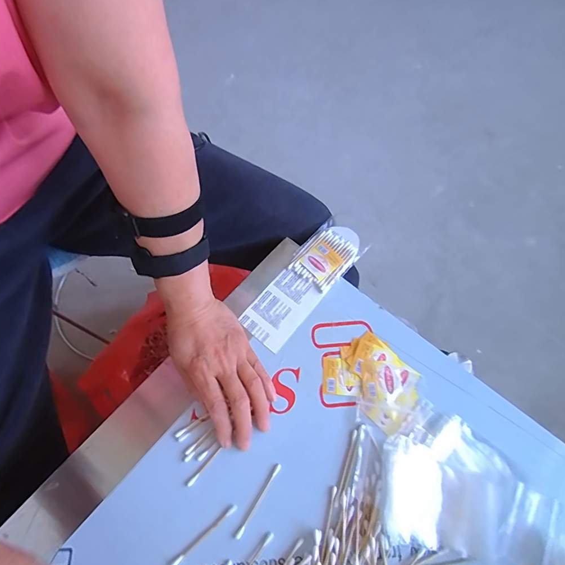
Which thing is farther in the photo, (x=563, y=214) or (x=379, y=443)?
(x=563, y=214)

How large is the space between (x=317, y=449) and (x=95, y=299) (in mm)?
799

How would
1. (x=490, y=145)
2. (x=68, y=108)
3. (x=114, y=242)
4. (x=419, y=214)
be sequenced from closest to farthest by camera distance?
(x=68, y=108)
(x=114, y=242)
(x=419, y=214)
(x=490, y=145)

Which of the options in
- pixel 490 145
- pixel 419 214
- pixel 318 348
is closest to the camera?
pixel 318 348

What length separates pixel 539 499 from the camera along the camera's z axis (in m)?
0.332

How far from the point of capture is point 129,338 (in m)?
0.617

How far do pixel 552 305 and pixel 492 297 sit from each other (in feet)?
0.516

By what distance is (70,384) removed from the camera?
794 mm

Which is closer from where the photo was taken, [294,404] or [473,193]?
[294,404]

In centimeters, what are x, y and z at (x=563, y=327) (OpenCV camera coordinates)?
(72.1, 11.6, 90.1)

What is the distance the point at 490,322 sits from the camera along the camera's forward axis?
0.906 m

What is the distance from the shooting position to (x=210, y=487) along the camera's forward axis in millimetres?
337

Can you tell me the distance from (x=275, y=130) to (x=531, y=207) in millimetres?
835

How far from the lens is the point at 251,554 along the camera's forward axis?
1.038 feet

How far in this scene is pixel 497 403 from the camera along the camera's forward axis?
37.3cm

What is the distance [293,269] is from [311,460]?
21.2cm

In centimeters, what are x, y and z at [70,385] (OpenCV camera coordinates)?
(-49.4, 23.9, 79.2)

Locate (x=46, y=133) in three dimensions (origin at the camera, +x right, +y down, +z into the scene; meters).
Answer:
(-0.217, -0.136, 0.311)

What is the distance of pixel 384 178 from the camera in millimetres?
1074

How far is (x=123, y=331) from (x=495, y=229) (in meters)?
1.027

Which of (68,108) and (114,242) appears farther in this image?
(114,242)

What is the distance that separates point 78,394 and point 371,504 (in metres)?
0.730

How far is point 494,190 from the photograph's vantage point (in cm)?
112.1
